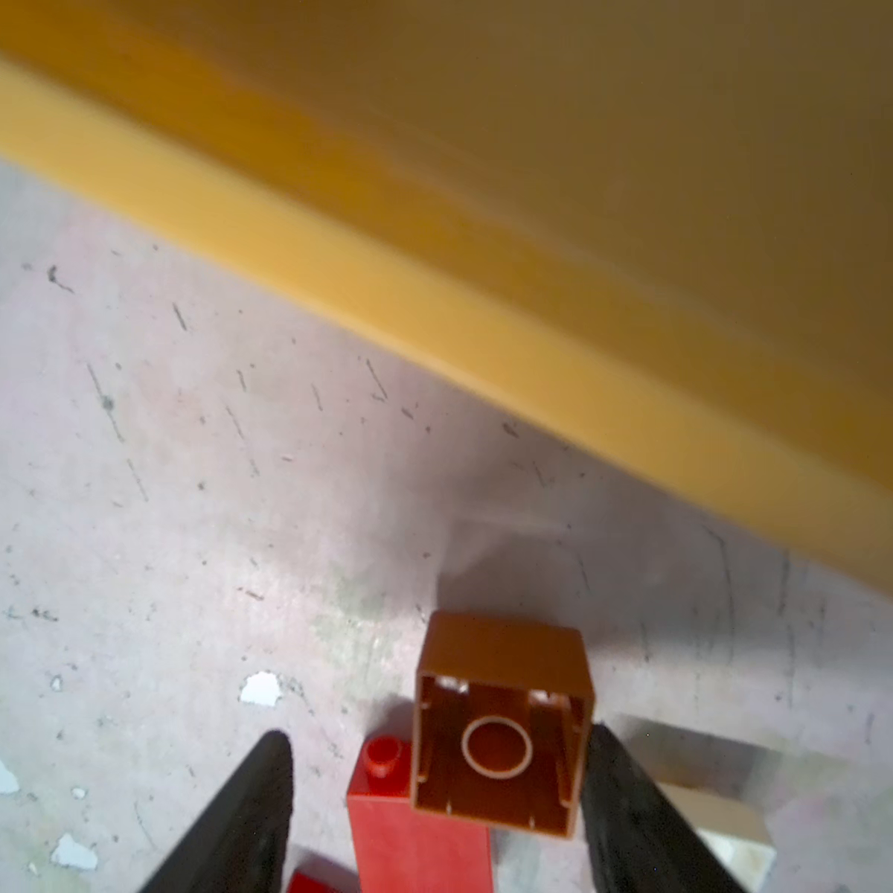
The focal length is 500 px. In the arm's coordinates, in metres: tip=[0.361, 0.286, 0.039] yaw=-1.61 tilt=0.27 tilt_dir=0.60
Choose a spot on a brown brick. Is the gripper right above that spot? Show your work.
Brown brick: at (498, 740)
Where the gripper would land: (431, 714)
Offset right in the image ≈ 0.014 m
Offset up in the image ≈ -0.003 m
Image right, in the arm's axes = (cos(yaw), sin(yaw)) = (cos(-1.61), sin(-1.61)) = (-0.039, -0.999)
Image up, in the arm's axes = (-sin(yaw), cos(yaw)) = (0.999, -0.039)
Move = offset right * image right + offset up * image up = 0.014 * (-0.039, -0.999) + (-0.003) * (0.999, -0.039) = (-0.004, -0.014) m
Goal = tip + move = (0.361, 0.286) + (-0.004, -0.014) = (0.357, 0.272) m
Length of the move = sqrt((-0.004)^2 + (-0.014)^2) = 0.015 m
Lined up (within 0.02 m)? 0.015 < 0.02, so yes
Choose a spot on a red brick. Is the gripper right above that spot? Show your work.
Red brick: at (412, 834)
Where the gripper would land: (431, 714)
Offset right in the image ≈ -0.004 m
Offset up in the image ≈ -0.032 m
Image right, in the arm's axes = (cos(yaw), sin(yaw)) = (cos(-1.61), sin(-1.61)) = (-0.039, -0.999)
Image up, in the arm's axes = (-sin(yaw), cos(yaw)) = (0.999, -0.039)
Move = offset right * image right + offset up * image up = -0.004 * (-0.039, -0.999) + (-0.032) * (0.999, -0.039) = (-0.032, 0.005) m
Goal = tip + move = (0.361, 0.286) + (-0.032, 0.005) = (0.329, 0.291) m
Length of the move = sqrt((-0.032)^2 + 0.005^2) = 0.032 m
Lined up (within 0.02 m)? 0.032 >= 0.02, so no
